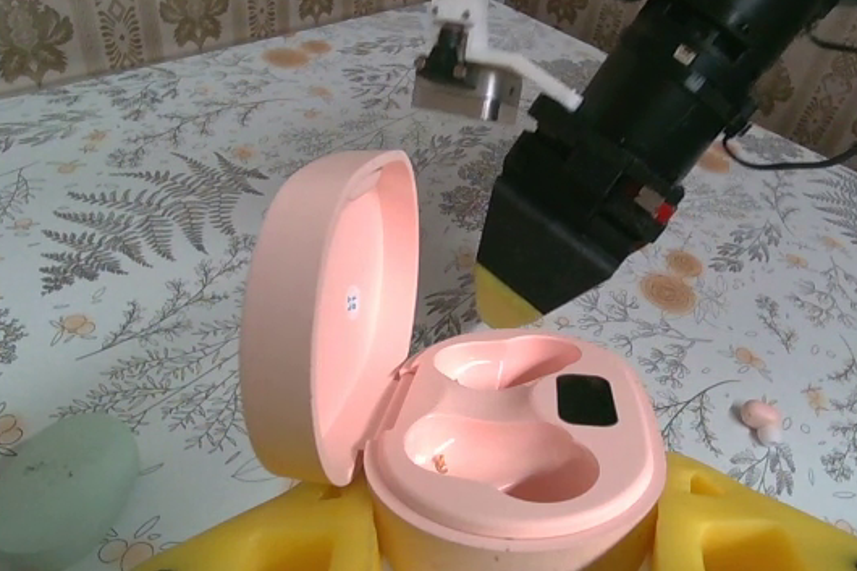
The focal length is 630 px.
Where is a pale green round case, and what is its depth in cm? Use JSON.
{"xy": [60, 482], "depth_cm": 23.5}
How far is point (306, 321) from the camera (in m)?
0.06
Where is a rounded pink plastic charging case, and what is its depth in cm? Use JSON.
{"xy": [497, 466], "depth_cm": 8.6}
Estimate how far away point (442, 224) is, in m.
0.44
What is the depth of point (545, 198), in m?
0.25
